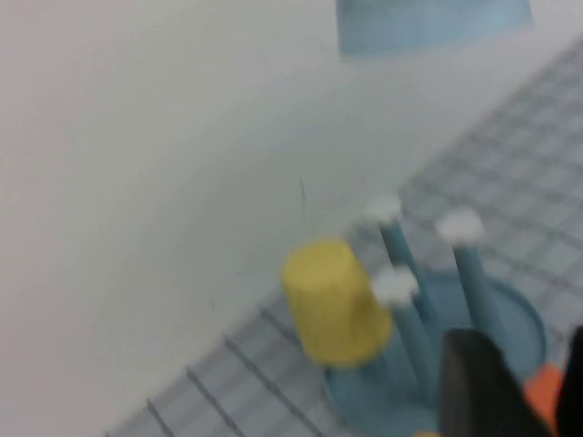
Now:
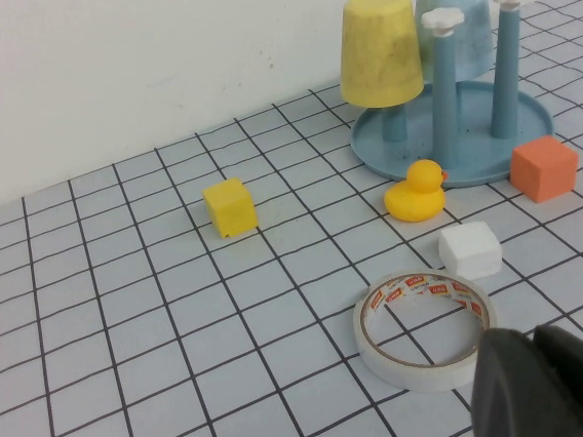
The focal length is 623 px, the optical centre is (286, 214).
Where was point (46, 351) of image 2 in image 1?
out of view
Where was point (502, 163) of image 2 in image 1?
hidden
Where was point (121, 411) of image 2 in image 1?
out of view
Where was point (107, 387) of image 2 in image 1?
out of view
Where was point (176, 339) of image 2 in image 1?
out of view
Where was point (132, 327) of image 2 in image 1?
out of view
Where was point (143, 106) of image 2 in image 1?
[82, 403]
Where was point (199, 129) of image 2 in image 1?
[154, 396]
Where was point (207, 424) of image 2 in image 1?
out of view
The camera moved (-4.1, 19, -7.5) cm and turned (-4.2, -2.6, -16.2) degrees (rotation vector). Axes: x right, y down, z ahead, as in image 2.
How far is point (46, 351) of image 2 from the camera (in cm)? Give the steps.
In image 1: out of view, so can't triangulate
Depth by eye: about 47.0 cm
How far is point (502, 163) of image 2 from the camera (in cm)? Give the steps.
In image 1: hidden, so can't triangulate
Depth by eye: about 56.0 cm
